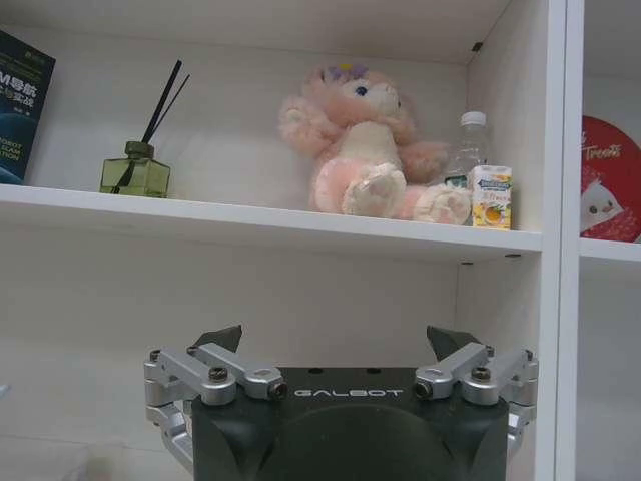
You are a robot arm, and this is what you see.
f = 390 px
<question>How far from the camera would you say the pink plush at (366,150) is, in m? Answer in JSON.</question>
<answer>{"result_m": 0.487}</answer>
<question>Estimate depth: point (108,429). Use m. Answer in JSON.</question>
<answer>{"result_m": 0.584}</answer>
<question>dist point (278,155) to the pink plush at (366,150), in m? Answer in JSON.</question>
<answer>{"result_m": 0.186}</answer>
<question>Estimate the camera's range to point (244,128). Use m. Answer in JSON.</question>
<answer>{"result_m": 0.631}</answer>
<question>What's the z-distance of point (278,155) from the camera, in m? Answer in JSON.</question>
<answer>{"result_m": 0.626}</answer>
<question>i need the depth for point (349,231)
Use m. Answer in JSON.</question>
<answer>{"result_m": 0.380}</answer>
